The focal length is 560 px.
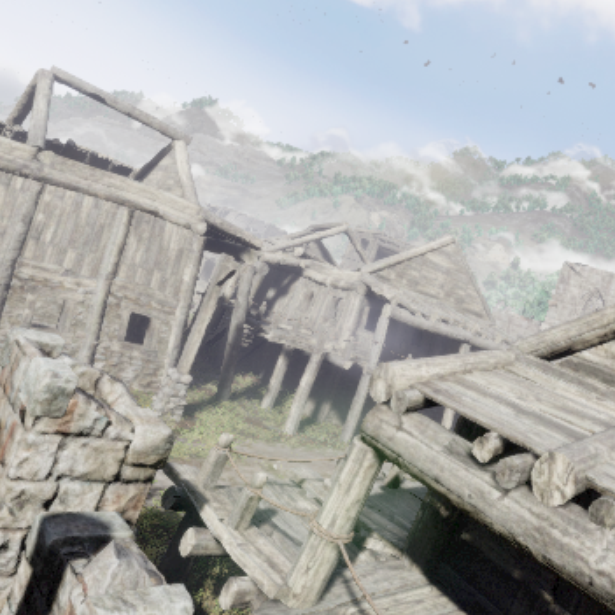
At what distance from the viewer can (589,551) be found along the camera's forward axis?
166 inches

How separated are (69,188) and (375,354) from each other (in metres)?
11.1

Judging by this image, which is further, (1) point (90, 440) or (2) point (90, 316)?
(2) point (90, 316)

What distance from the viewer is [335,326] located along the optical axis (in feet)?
75.4

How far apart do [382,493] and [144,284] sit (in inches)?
422

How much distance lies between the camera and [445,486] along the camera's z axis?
5.41 m

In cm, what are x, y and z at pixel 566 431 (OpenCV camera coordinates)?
(258, 123, 537)

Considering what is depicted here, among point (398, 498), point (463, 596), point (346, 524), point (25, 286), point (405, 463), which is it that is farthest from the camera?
point (25, 286)

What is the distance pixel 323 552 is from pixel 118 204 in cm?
1350

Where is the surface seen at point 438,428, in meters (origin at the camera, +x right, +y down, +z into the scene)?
(1.41, 1.24, 5.88)

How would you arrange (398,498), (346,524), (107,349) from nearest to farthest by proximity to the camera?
(346,524) → (398,498) → (107,349)

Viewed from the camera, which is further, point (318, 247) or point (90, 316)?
point (318, 247)

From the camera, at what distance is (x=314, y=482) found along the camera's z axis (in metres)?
9.89

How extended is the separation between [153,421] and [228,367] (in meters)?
13.6

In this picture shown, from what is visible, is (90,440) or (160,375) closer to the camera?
(90,440)

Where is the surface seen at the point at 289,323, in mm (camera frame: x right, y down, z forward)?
(-562, 589, 26221)

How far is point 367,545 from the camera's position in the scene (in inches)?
323

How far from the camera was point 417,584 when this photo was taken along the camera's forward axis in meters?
7.49

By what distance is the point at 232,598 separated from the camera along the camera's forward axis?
263 inches

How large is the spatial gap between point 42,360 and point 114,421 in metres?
0.88

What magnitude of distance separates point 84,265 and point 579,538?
615 inches

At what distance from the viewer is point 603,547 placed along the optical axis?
13.7 ft

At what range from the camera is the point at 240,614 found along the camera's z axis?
30.4ft
